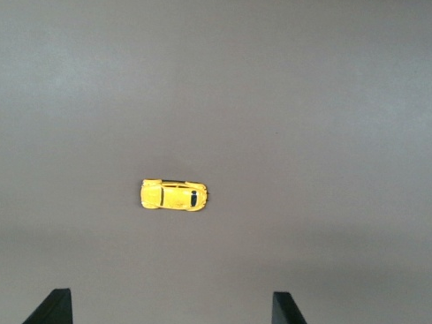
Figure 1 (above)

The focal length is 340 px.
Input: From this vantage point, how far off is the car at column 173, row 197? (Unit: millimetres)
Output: 529
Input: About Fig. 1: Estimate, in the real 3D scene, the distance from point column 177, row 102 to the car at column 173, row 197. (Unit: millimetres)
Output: 153
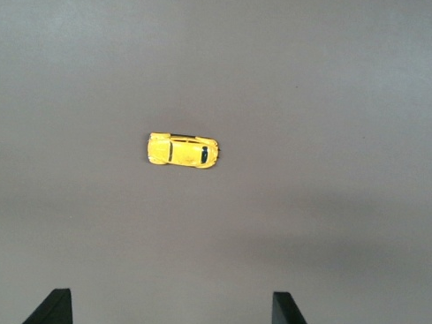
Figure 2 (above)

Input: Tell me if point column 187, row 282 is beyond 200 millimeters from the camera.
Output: yes
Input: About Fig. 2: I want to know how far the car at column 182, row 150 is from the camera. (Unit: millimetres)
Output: 496
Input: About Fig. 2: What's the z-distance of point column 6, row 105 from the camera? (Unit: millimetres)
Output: 515
